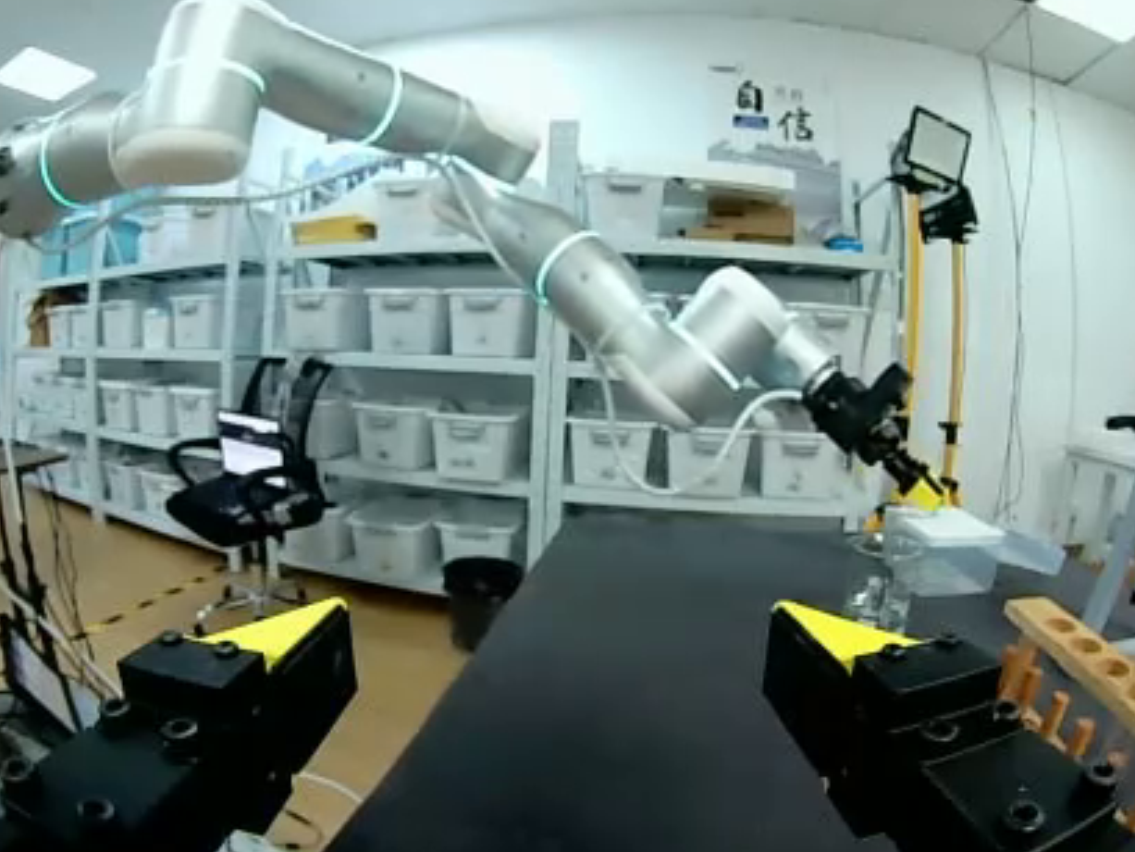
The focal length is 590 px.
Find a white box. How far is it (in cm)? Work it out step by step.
Position in the image: (487, 323)
Opposite edges: (450, 323), (534, 323)
Apparent size = 534 − 450 = 84 px
Real size ≈ 29.3 cm
Distance = focal length × real size ÷ apparent size = 590 × 29.3 ÷ 84 = 205.8 cm
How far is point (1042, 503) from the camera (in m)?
2.056
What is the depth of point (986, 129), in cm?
202.0
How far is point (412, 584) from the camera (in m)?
2.075
